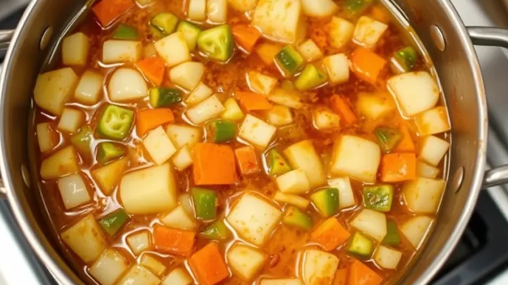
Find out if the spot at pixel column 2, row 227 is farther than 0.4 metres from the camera Yes
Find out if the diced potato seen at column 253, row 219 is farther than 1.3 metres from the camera No
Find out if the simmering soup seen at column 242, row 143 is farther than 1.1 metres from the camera No
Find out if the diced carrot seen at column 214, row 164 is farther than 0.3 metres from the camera Yes
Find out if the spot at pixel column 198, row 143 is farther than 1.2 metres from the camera No
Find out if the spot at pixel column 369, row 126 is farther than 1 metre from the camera No
